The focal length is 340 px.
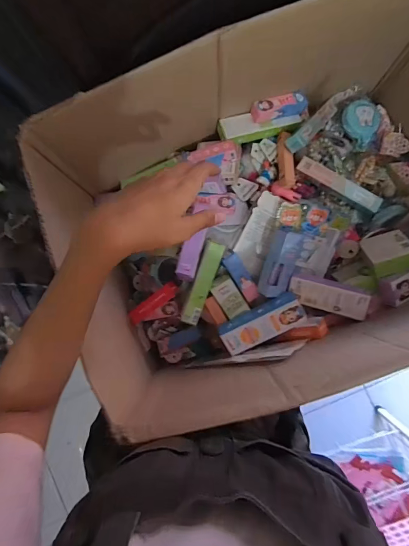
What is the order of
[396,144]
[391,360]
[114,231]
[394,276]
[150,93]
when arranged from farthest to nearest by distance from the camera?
[396,144] → [394,276] → [150,93] → [391,360] → [114,231]

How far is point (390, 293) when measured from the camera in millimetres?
504

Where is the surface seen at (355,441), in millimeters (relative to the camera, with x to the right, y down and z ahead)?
(485, 541, 1173)

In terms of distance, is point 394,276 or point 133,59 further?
point 394,276

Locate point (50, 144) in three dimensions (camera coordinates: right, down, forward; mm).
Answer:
(-182, -153, 387)

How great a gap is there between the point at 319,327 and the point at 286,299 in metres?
0.058

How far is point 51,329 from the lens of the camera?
0.269m

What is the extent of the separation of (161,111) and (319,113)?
0.868 feet

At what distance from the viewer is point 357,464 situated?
1.139 m

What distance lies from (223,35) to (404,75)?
333 mm

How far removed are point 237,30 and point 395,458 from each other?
1.244 metres

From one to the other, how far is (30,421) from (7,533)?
0.078 metres

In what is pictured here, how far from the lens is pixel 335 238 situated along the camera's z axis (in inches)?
21.39

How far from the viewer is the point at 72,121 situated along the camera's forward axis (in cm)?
37.6

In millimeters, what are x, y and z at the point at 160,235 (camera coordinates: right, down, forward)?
(-33, -29, 252)

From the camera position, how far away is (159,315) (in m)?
0.580

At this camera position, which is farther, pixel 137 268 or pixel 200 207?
pixel 137 268

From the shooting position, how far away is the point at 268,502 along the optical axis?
0.835 feet

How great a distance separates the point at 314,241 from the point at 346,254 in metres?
0.060

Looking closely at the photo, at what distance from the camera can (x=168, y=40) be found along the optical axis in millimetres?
422

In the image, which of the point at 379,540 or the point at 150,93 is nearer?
the point at 379,540

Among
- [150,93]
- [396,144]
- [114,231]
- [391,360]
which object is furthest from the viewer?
[396,144]

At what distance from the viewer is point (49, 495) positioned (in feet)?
1.496
